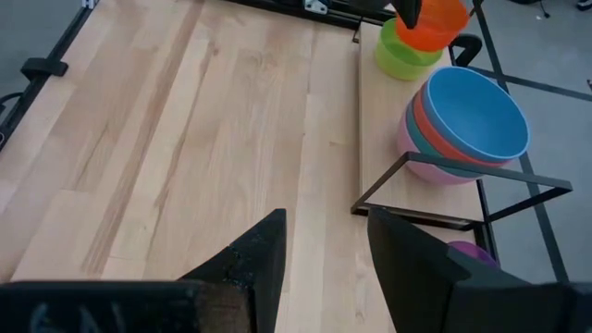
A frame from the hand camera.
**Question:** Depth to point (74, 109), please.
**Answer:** 45.4 centimeters

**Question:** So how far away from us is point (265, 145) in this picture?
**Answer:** 49.0 centimeters

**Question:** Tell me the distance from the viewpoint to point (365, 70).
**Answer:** 55.6 centimeters

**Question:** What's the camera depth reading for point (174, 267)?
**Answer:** 38.3 centimeters

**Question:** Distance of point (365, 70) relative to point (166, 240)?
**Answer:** 44.0 centimeters

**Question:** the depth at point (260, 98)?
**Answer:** 53.3 centimeters

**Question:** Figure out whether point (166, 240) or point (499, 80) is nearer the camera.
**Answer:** point (166, 240)

